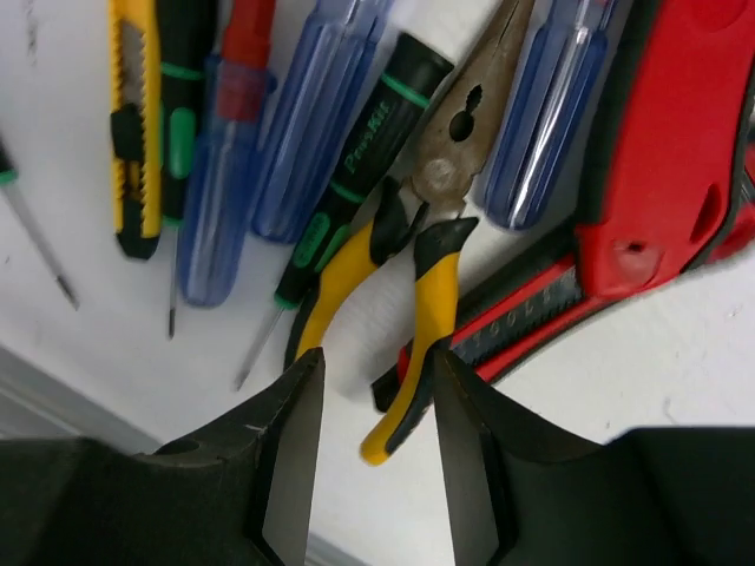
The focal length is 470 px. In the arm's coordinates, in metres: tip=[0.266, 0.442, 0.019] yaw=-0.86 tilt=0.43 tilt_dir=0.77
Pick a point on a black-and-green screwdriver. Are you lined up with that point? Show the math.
Black-and-green screwdriver: pixel (8, 176)
Where the gripper would land: (379, 316)
Error right in the image ≈ -0.120 m
Error up in the image ≈ 0.055 m
Image right, in the arm's axes = (cos(yaw), sin(yaw)) = (cos(-0.86), sin(-0.86)) = (0.652, -0.758)
Image up, in the arm's axes = (-sin(yaw), cos(yaw)) = (0.758, 0.652)
Move = error right * image right + error up * image up = -0.120 * (0.652, -0.758) + 0.055 * (0.758, 0.652) = (-0.037, 0.127) m
Target = tip + move = (0.266, 0.442) + (-0.037, 0.127) = (0.229, 0.569) m
Distance to move = sqrt((-0.037)^2 + 0.127^2) = 0.132 m
Lined up (within 0.02 m)? 0.132 >= 0.02, so no
